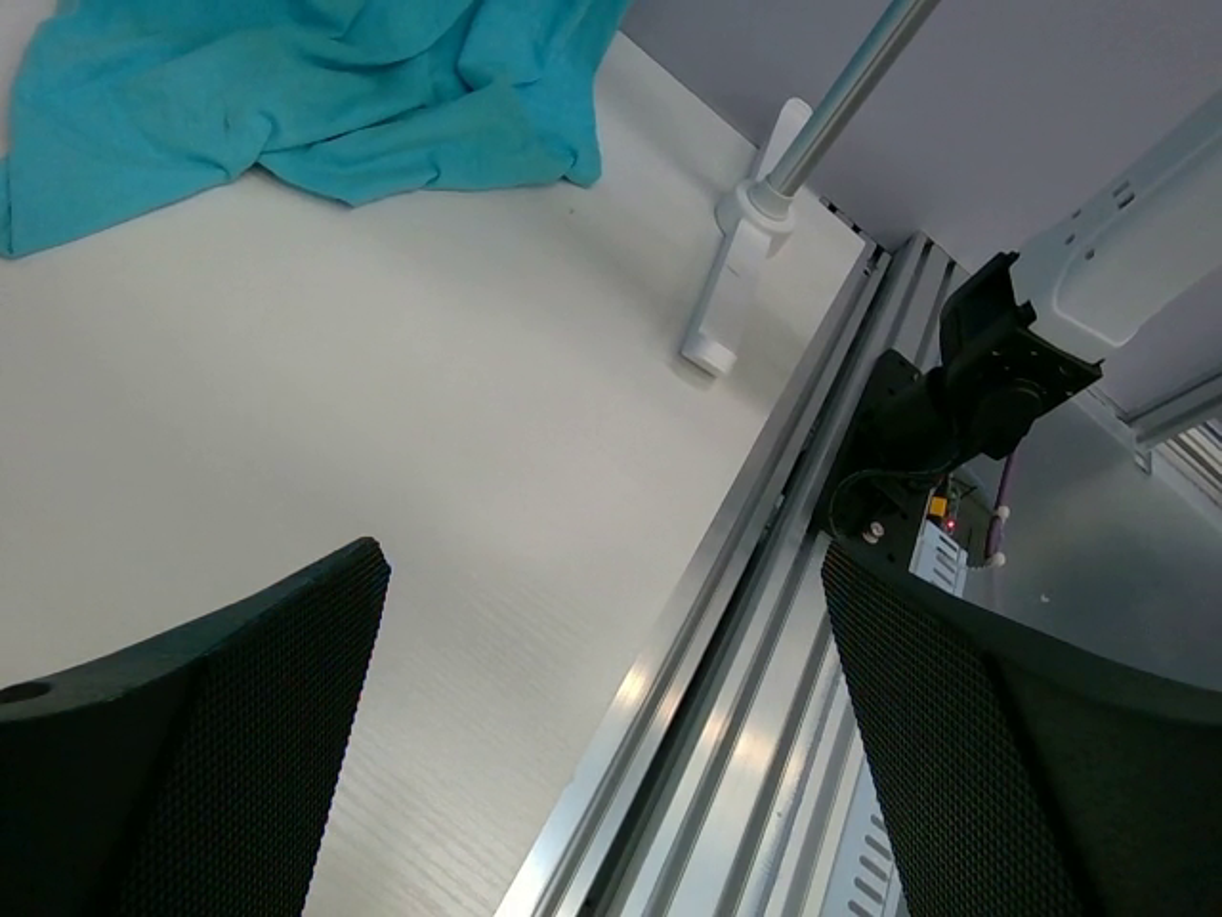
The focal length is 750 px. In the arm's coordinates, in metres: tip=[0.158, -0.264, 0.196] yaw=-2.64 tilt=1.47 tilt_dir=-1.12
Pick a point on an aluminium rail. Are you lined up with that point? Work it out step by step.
Aluminium rail: at (764, 574)
Spot straight below the gripper: (394, 752)
Gap right in the image ≈ 0.190 m
Gap up in the image ≈ 0.117 m
Image right, in the arm's axes = (cos(yaw), sin(yaw)) = (cos(-2.64), sin(-2.64)) = (-0.877, -0.481)
Image up, in the arm's axes = (-sin(yaw), cos(yaw)) = (0.481, -0.877)
Move = gap right × image right + gap up × image up = 0.190 × (-0.877, -0.481) + 0.117 × (0.481, -0.877) = (-0.110, -0.194) m
New position = tip + move = (0.158, -0.264) + (-0.110, -0.194) = (0.048, -0.458) m
Distance to move = √((-0.110)² + (-0.194)²) = 0.223 m
Lined up (within 0.02 m)? 0.223 ≥ 0.02, so no
